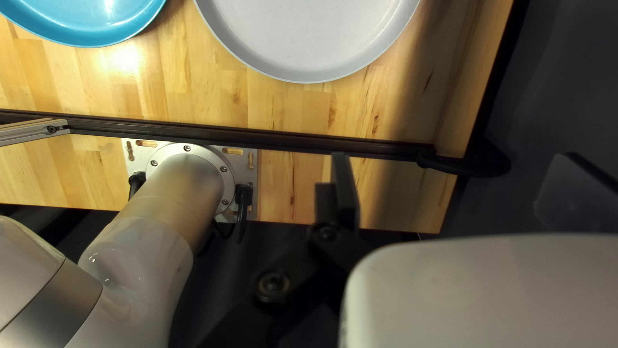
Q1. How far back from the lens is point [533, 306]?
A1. 6.3 centimeters

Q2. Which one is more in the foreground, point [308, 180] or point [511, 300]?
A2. point [511, 300]

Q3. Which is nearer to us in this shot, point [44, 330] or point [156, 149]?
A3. point [44, 330]

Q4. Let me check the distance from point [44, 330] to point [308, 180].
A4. 33.7 centimeters

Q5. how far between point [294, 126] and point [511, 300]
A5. 40.3 centimeters

